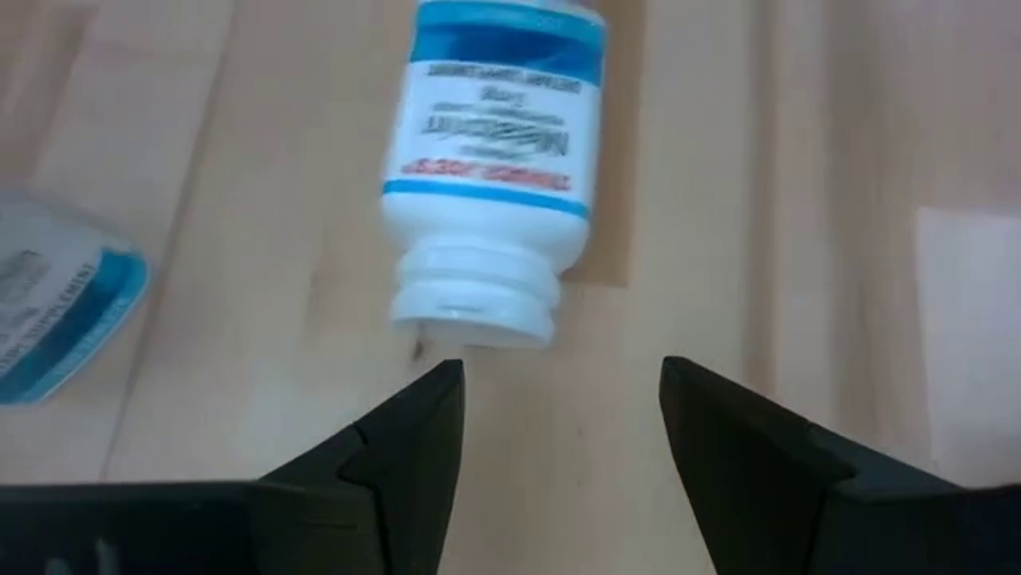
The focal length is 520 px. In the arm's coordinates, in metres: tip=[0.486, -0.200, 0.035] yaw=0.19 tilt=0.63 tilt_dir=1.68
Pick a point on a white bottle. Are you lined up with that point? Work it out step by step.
White bottle: at (490, 165)
Going straight down, the gripper lands at: (547, 395)
Gap right in the image ≈ -0.017 m
Gap up in the image ≈ 0.046 m
Image right, in the arm's axes = (cos(yaw), sin(yaw)) = (cos(0.19), sin(0.19)) = (0.982, 0.189)
Image up, in the arm's axes = (-sin(yaw), cos(yaw)) = (-0.189, 0.982)
Move = gap right * image right + gap up * image up = -0.017 * (0.982, 0.189) + 0.046 * (-0.189, 0.982) = (-0.025, 0.042) m
Goal = tip + move = (0.486, -0.200) + (-0.025, 0.042) = (0.461, -0.158) m
Length of the move = sqrt((-0.025)^2 + 0.042^2) = 0.049 m
Lined up (within 0.02 m)? 0.049 >= 0.02, so no
